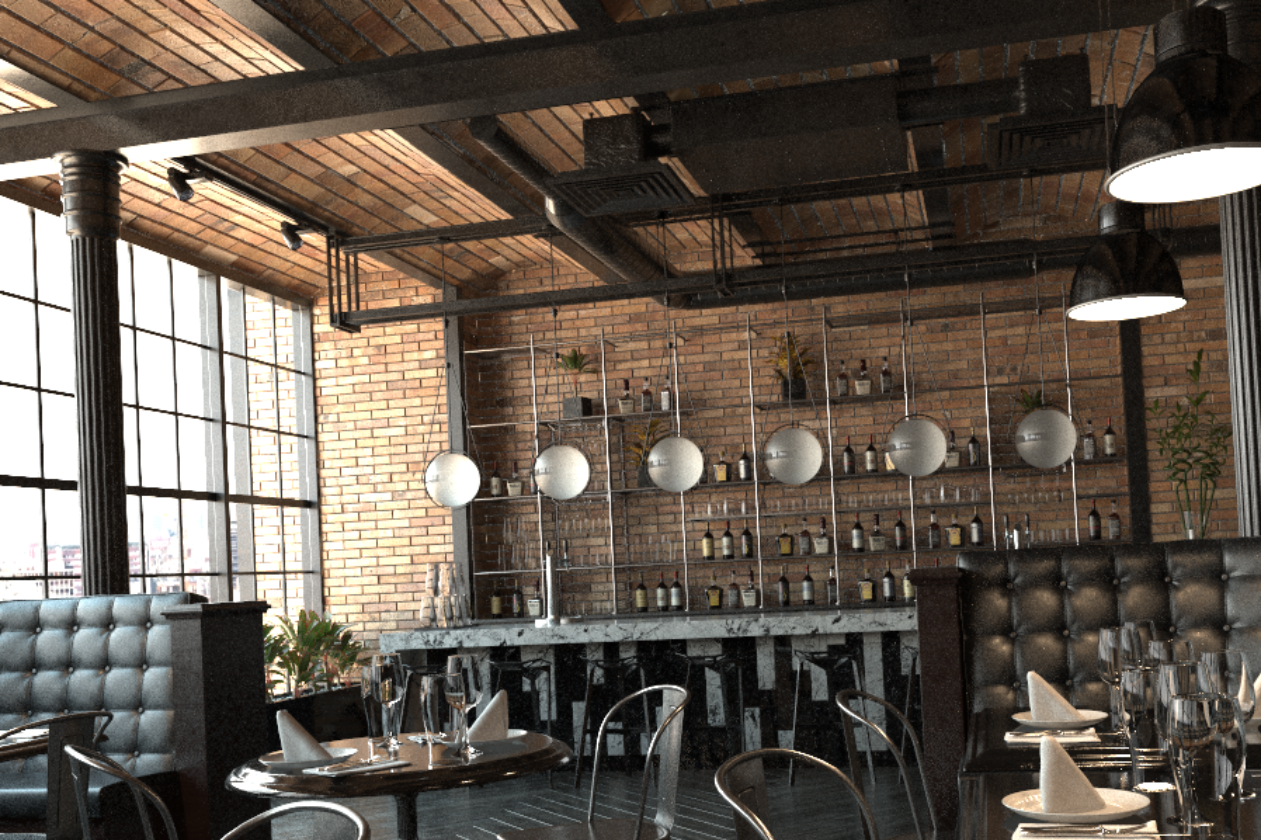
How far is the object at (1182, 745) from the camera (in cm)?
192.6
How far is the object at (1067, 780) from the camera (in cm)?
203.3
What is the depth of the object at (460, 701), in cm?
310.3
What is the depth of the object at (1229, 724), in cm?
211.3
